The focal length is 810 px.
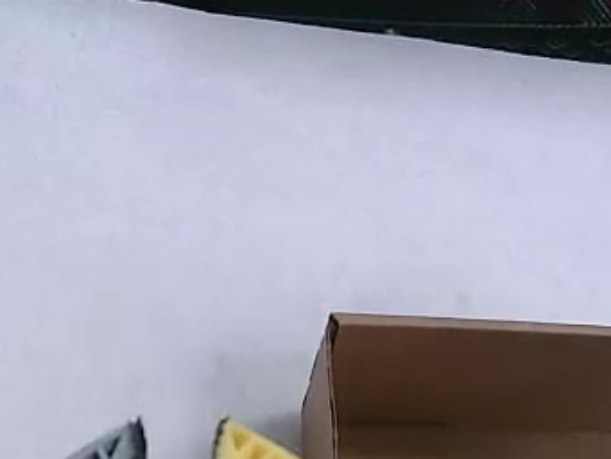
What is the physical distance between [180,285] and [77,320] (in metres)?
0.043

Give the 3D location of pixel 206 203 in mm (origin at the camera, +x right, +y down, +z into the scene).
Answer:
(-42, -11, 348)

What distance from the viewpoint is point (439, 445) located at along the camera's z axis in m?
0.284

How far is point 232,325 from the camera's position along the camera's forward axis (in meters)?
0.310

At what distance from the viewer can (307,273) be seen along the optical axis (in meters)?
0.336

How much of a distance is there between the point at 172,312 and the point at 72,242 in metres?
0.052

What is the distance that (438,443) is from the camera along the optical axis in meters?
0.284

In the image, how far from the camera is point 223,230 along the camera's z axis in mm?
340

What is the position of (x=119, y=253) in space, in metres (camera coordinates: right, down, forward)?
(-0.075, 0.009, 0.321)

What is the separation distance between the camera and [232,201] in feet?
1.153

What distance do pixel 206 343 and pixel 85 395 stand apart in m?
0.051

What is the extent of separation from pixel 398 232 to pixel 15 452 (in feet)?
0.612

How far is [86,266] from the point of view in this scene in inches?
12.35

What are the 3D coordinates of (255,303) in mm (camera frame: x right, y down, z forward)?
(-20, 29, 320)

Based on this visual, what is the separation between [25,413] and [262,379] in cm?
8.6

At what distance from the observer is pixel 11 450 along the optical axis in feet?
0.842

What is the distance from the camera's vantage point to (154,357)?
0.964 feet
